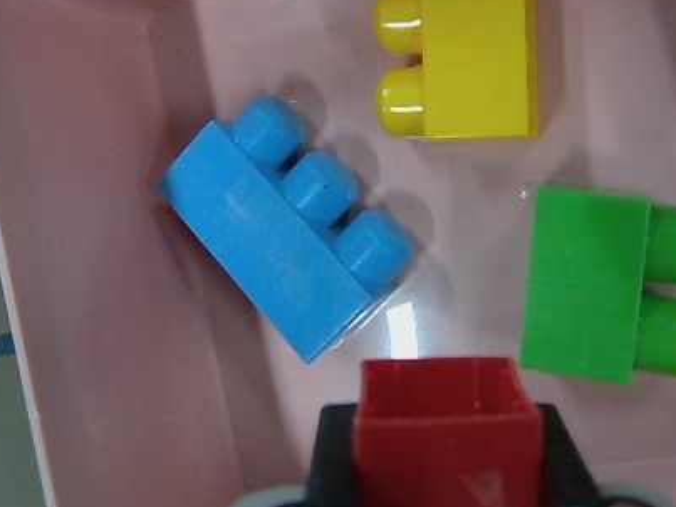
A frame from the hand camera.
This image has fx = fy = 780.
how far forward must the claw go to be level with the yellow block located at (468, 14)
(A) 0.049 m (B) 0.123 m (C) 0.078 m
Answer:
(B) 0.123 m
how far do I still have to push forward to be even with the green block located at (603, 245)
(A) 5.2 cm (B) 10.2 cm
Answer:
(B) 10.2 cm
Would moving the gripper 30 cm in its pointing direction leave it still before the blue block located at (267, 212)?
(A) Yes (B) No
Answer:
(B) No
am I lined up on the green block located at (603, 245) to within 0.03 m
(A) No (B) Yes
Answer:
(A) No
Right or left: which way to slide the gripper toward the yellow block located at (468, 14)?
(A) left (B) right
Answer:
(B) right
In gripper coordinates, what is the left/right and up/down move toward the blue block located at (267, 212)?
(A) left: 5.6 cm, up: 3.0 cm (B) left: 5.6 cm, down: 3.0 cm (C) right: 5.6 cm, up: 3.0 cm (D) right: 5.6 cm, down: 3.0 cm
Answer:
(A) left: 5.6 cm, up: 3.0 cm
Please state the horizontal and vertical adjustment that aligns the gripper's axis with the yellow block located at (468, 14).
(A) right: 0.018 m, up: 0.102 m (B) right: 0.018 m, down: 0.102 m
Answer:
(A) right: 0.018 m, up: 0.102 m
